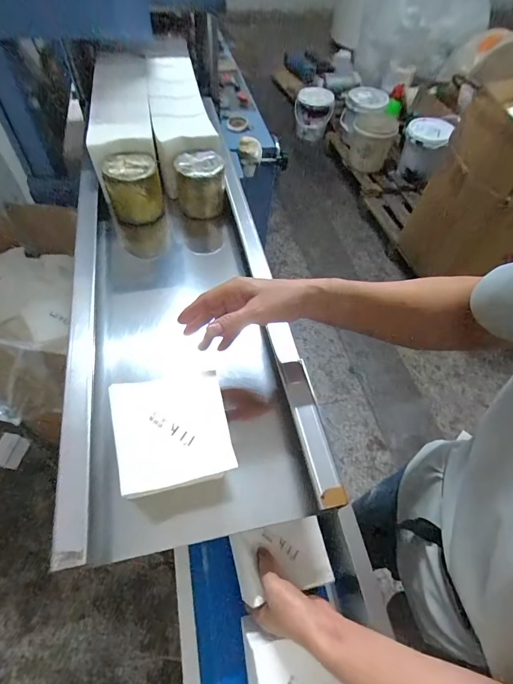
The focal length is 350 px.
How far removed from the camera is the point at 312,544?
47.6 centimetres

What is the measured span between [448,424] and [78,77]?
1777mm

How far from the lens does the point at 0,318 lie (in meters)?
0.936

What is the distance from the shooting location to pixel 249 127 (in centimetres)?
121.7

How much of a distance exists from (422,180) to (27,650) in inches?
112.05

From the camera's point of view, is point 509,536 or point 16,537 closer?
point 509,536

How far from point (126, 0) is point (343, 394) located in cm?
143.1

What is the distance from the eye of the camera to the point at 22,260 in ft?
3.307

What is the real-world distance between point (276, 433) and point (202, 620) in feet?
0.976

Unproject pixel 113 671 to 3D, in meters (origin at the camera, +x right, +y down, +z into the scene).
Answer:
(-0.414, 0.956, 1.002)

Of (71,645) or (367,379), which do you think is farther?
(367,379)

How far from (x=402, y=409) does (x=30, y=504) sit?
1.529 meters

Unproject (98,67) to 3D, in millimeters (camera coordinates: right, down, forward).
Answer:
(-361, -629, 814)

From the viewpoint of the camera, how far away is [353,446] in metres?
1.416

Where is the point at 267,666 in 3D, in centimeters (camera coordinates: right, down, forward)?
(1.3, 38.6, 41.2)

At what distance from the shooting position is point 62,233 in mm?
1035

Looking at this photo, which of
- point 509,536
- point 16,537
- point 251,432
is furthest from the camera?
point 16,537

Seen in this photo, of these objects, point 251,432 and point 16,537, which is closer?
point 251,432

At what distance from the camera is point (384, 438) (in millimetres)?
1457

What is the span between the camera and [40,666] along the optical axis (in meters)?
0.985

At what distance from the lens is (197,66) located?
101.4 cm

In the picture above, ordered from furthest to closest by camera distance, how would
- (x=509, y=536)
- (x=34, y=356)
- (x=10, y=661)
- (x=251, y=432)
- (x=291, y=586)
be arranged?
(x=10, y=661)
(x=34, y=356)
(x=251, y=432)
(x=291, y=586)
(x=509, y=536)

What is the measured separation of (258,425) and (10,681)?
109.9 cm
